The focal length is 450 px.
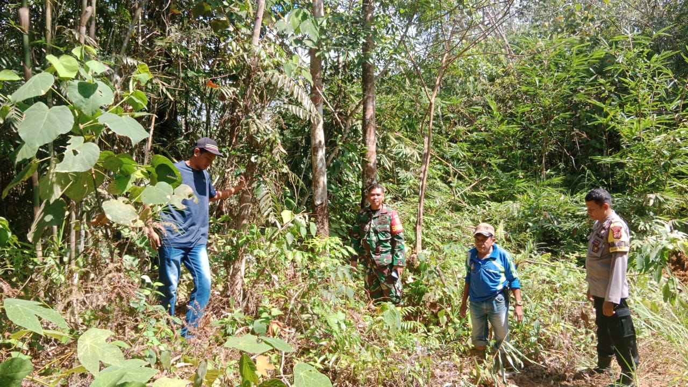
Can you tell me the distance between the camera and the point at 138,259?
381 cm

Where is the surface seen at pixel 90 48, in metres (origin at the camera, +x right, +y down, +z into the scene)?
(-1.31, -0.75, 2.32)

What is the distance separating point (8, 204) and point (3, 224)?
2492 mm

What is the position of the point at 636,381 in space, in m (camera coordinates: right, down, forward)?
(2.02, 1.30, 3.12)

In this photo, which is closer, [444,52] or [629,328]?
[629,328]

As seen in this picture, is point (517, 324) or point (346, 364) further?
point (517, 324)

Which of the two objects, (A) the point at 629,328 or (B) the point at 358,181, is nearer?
(A) the point at 629,328

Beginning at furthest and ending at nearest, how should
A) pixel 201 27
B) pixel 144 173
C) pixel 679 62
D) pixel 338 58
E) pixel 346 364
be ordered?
pixel 679 62, pixel 338 58, pixel 201 27, pixel 346 364, pixel 144 173

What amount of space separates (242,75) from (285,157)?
75.4 inches

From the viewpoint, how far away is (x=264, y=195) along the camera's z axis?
4.01m

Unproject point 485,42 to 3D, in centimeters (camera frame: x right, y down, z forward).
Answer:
(274, -293, 877)

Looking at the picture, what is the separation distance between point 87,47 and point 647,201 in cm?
666

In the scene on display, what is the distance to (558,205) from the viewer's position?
264 inches

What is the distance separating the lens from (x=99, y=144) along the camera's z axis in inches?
142

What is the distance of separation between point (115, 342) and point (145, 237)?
179 cm

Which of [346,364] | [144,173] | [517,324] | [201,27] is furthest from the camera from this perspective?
[201,27]

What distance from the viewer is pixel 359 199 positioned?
5.92m

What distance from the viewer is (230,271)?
3.95 metres

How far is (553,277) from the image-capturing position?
15.1ft

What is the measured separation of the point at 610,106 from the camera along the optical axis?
7543 millimetres

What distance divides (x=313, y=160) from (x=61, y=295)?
277 cm

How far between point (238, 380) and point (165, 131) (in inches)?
139

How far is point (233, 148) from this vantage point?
13.3 feet
